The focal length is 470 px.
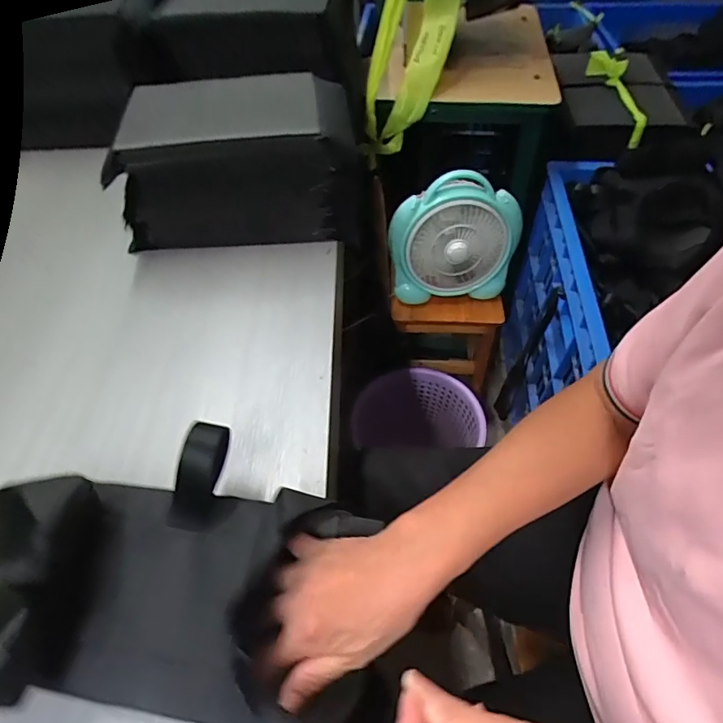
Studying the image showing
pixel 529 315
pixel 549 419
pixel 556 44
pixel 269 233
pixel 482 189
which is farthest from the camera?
pixel 556 44

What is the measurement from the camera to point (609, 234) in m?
0.786

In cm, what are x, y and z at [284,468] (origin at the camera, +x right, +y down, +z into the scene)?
(-6.9, 9.6, 42.7)

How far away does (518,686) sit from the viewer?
461 millimetres

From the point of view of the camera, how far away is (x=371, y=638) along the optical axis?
0.312m

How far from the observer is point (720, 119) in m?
1.142

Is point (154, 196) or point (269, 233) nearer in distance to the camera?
point (154, 196)

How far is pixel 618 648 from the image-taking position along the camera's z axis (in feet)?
1.153

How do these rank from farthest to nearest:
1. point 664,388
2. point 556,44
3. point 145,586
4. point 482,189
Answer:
point 556,44, point 482,189, point 145,586, point 664,388

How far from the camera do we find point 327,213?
0.574 metres

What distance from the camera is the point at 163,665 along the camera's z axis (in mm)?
316

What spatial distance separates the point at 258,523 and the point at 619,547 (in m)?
0.273

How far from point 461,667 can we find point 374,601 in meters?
0.817

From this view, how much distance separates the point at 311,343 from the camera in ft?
1.683

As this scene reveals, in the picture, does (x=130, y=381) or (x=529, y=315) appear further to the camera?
(x=529, y=315)

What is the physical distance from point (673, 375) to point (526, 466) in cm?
13.1

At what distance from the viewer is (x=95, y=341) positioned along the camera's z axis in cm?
53.9

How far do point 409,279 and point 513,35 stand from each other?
634 mm

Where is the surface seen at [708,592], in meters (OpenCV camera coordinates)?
(0.176, 0.117, 0.240)

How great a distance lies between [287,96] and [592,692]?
2.304ft

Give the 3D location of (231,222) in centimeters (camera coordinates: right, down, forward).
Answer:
(-16.0, -17.1, 58.4)

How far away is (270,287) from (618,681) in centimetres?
48.6
